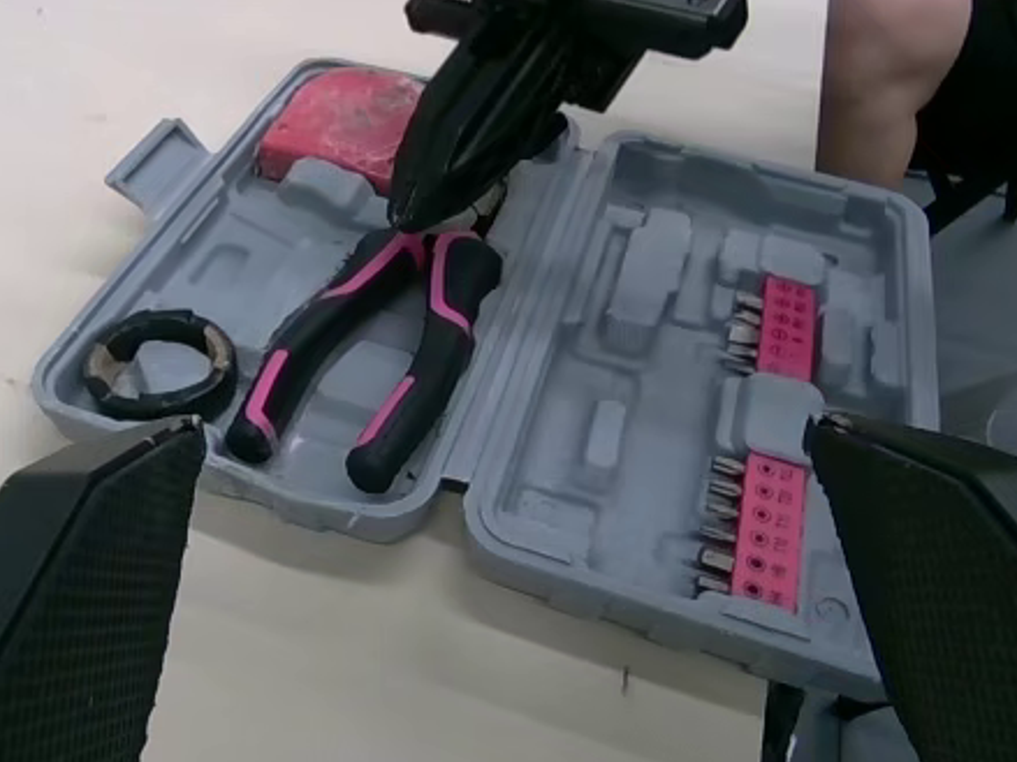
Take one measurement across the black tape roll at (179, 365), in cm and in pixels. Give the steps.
Physical size ≈ 4.3 cm
Edge pixels: (84, 365), (235, 365)
Apparent size = 235 - 84 = 151 px
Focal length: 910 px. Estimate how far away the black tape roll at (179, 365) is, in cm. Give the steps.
Distance from the camera = focal length * physical size / apparent size = 910 * 4.3 / 151 = 25.9 cm
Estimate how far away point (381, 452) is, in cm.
23.4
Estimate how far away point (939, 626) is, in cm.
7.7
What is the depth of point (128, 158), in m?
0.300
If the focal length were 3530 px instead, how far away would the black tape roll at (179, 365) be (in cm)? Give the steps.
Distance from the camera = focal length * physical size / apparent size = 3530 * 4.3 / 151 = 100.5 cm
